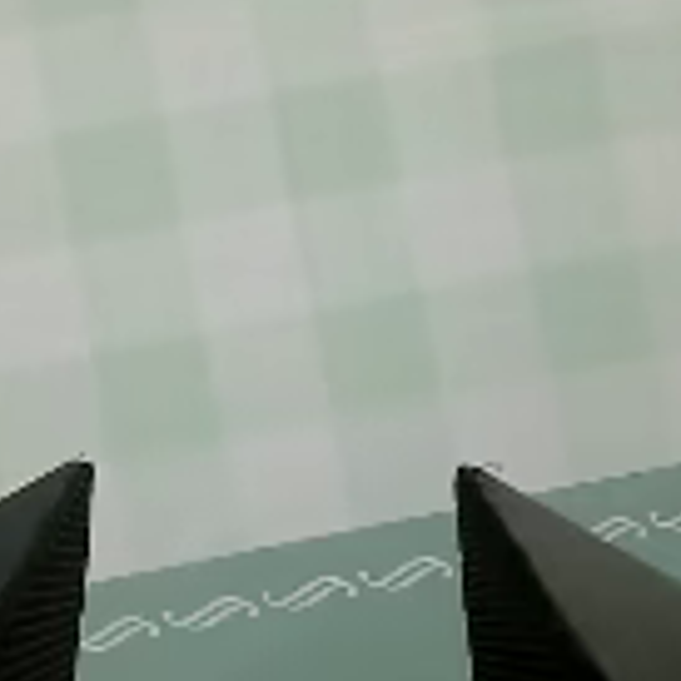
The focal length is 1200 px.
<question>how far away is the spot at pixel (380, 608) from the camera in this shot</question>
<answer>The depth is 41.9 cm.</answer>
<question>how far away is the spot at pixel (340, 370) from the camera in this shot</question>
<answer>The depth is 42.1 cm.</answer>
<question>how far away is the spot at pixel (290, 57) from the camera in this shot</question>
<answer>The depth is 42.3 cm.</answer>
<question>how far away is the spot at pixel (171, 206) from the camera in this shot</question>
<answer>The depth is 41.9 cm.</answer>
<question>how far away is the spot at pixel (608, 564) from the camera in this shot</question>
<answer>The depth is 9.4 cm.</answer>
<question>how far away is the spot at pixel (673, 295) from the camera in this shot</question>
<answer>The depth is 43.0 cm.</answer>
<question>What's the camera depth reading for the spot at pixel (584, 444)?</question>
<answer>42.6 cm, roughly.</answer>
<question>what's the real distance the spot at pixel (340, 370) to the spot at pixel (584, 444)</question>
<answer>Around 9.0 cm.</answer>
